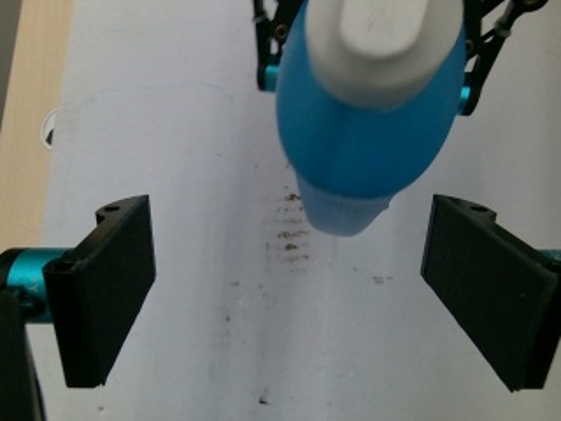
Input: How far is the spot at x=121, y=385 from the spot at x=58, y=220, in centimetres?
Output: 17.9
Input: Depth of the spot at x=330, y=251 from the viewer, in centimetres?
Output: 34.2
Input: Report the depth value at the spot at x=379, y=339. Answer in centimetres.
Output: 32.5
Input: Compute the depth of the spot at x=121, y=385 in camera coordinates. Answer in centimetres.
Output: 34.7
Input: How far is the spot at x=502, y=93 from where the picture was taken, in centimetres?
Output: 34.8
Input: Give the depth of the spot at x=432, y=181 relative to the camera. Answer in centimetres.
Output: 34.2
